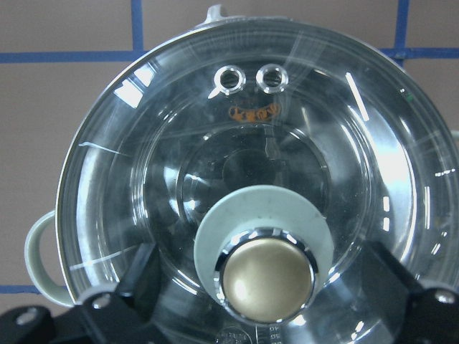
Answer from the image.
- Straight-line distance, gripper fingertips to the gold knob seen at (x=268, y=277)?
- Approx. 2.2cm
